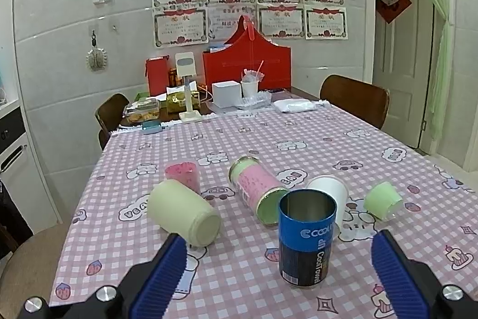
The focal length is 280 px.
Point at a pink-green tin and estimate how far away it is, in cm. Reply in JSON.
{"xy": [260, 189], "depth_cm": 43.9}
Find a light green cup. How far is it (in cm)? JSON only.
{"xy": [383, 200], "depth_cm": 43.2}
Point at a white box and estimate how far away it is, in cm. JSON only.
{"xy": [226, 94], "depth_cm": 107.6}
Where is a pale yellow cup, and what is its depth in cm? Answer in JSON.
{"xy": [184, 213], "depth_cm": 37.9}
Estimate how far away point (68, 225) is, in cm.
136.7
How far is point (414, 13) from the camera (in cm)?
202.2
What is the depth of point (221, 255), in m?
0.39
